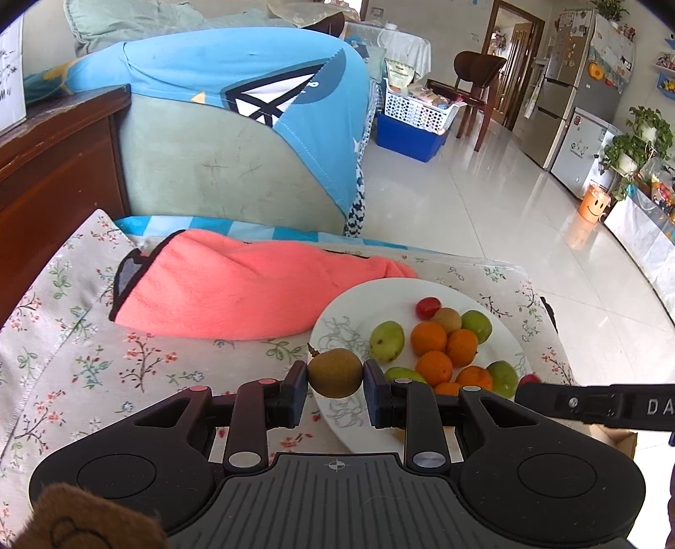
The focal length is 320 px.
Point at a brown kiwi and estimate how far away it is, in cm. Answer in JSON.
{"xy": [336, 370], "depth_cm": 13.1}
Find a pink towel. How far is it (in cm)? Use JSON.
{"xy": [205, 283], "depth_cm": 25.3}
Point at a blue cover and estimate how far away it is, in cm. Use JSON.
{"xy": [303, 82], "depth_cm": 26.9}
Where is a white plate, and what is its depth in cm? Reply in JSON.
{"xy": [348, 323], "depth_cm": 26.6}
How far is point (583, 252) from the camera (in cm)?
127.8
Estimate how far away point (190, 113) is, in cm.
29.1
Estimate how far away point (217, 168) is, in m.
0.34
